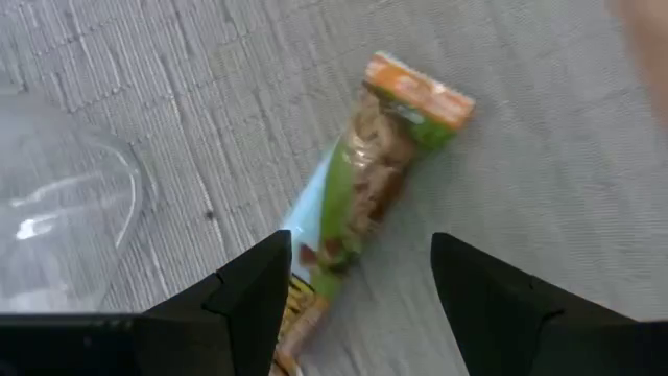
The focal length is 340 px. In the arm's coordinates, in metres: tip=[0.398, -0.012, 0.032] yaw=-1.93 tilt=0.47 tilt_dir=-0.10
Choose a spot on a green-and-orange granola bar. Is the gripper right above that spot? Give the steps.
Green-and-orange granola bar: at (378, 178)
Spot straight below the gripper: (369, 247)
Offset right in the picture ≈ 0.004 m
Offset up in the picture ≈ 0.024 m
Picture right, in the arm's axes = (cos(yaw), sin(yaw)) = (cos(-1.93), sin(-1.93)) = (-0.352, -0.936)
Picture up, in the arm's axes = (-sin(yaw), cos(yaw)) = (0.936, -0.352)
Move = offset right × picture right + offset up × picture up = 0.004 × (-0.352, -0.936) + 0.024 × (0.936, -0.352) = (0.021, -0.012) m
Goal = tip + move = (0.398, -0.012) + (0.021, -0.012) = (0.419, -0.024) m
Length of the move = √(0.021² + (-0.012)²) = 0.024 m
Lined up (within 0.02 m)? 0.024 ≥ 0.02, so no
